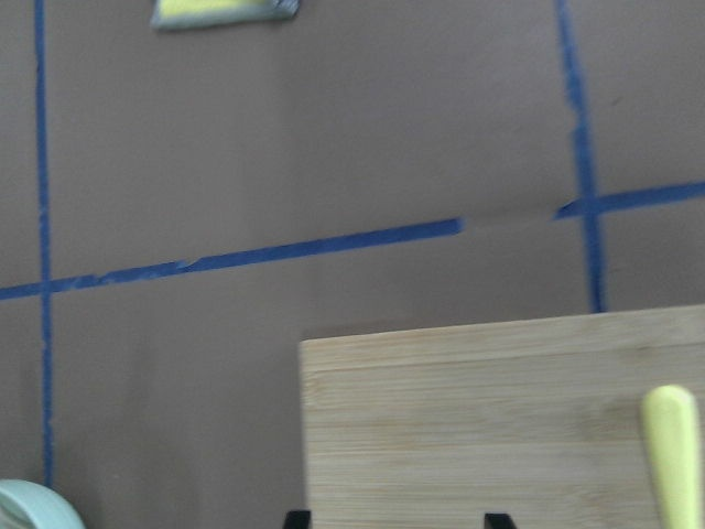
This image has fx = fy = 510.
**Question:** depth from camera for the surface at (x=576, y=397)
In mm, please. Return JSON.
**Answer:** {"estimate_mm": 282}

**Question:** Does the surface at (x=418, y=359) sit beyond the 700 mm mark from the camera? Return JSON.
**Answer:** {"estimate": false}

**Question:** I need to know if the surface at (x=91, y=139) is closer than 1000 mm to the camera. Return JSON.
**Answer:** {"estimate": true}

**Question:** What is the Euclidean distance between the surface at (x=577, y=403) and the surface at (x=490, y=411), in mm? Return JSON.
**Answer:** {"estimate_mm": 47}

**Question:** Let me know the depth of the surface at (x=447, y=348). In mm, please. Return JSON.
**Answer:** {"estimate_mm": 301}

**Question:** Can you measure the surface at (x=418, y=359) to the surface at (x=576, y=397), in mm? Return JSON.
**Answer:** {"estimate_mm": 90}

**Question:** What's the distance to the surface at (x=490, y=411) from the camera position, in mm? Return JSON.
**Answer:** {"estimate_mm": 293}

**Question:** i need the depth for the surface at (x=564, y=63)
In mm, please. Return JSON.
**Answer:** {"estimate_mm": 324}

